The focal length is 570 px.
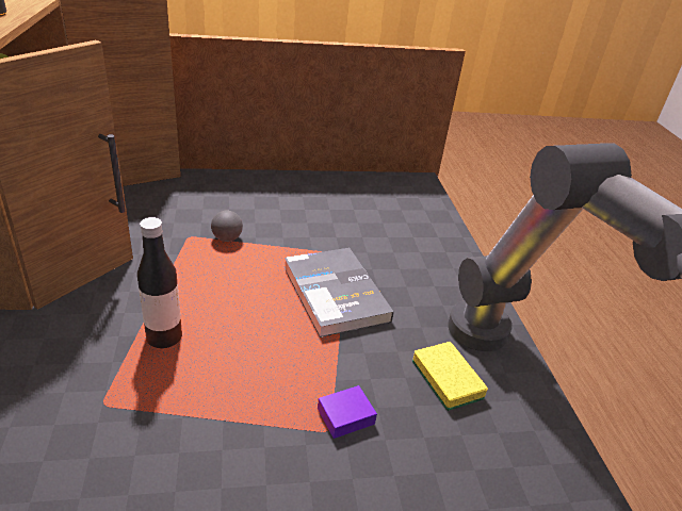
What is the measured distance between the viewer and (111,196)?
3.371 feet

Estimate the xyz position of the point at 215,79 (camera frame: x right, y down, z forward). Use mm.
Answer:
(-296, -418, 1343)

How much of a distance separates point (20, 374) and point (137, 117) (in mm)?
646

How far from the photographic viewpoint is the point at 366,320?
1032 mm

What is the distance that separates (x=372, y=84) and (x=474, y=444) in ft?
2.968

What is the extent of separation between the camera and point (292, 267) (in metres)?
1.122

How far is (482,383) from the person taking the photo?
92.0cm

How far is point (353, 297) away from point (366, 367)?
0.154 m

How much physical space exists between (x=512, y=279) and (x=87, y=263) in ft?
2.479

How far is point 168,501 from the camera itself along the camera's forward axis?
735mm

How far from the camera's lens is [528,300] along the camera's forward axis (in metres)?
2.293

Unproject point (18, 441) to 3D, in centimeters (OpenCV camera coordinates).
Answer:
(-44.8, 25.8, 78.5)

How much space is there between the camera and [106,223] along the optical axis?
1.042 m

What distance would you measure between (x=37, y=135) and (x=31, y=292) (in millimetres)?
279

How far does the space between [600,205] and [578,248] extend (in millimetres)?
2059

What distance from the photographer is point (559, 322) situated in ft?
7.229

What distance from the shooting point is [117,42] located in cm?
117.9

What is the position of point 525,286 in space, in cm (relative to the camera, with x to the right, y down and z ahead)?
(31.3, 5.3, 96.4)
